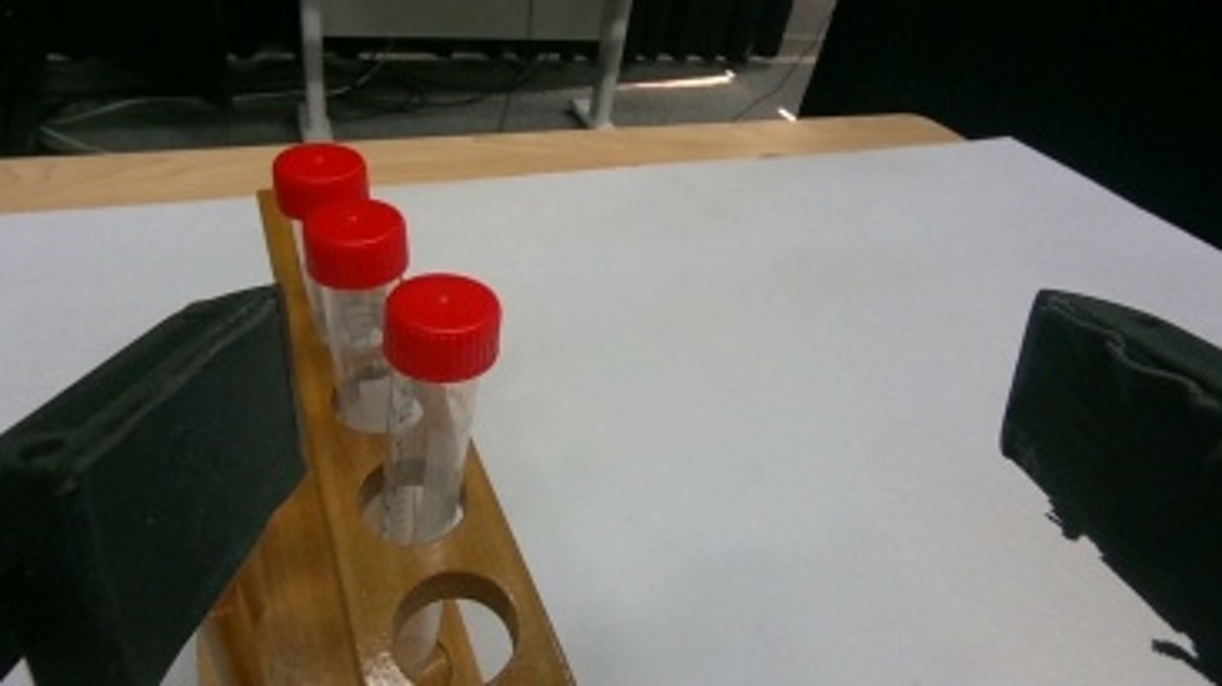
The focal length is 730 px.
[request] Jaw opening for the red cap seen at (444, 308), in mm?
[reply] Close to 20 millimetres.
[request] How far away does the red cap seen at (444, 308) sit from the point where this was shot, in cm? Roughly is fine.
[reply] Looks like 13 centimetres.
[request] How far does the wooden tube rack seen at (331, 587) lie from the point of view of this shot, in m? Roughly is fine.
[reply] 0.14 metres from the camera.
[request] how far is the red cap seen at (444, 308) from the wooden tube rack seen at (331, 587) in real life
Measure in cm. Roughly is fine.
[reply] My estimate is 6 centimetres.
